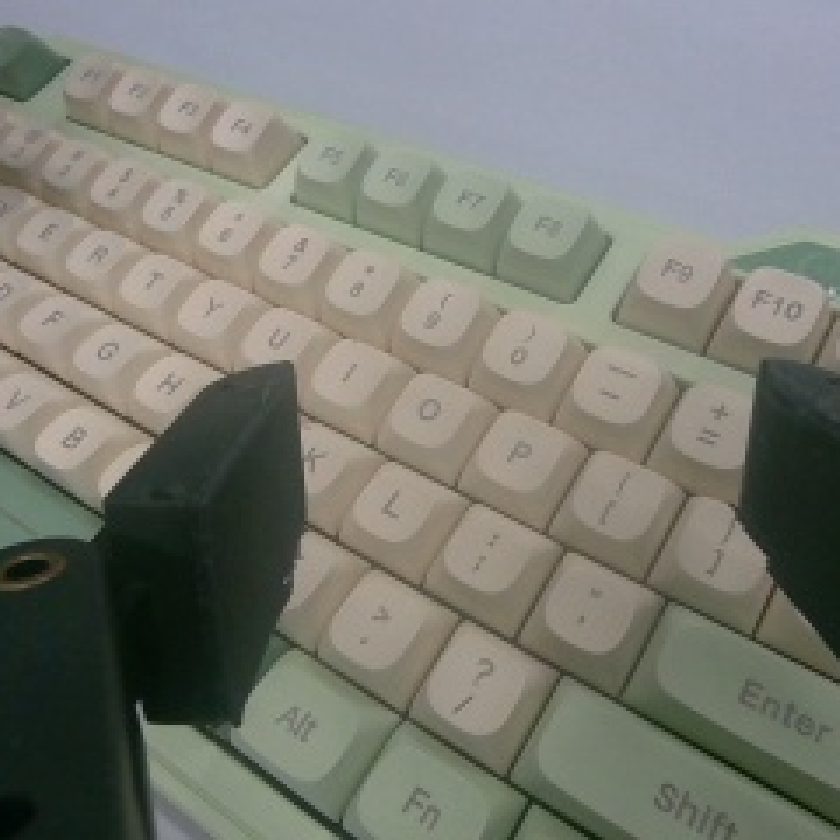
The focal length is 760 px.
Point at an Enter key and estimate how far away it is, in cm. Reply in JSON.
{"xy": [722, 691], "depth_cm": 11.1}
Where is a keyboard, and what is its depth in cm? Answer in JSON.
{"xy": [551, 673], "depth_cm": 11.7}
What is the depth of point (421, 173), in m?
0.17
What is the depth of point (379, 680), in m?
0.12
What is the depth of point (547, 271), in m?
0.15
